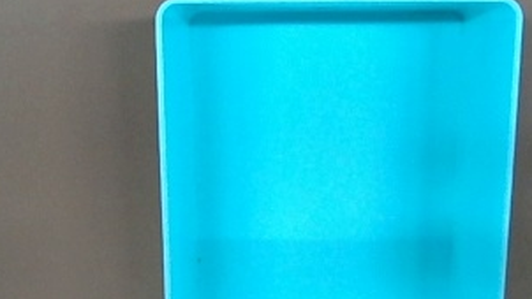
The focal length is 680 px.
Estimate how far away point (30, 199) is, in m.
0.582
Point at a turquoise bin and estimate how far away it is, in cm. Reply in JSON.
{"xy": [337, 131], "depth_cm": 55.8}
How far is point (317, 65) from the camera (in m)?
0.550
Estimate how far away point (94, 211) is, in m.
0.582
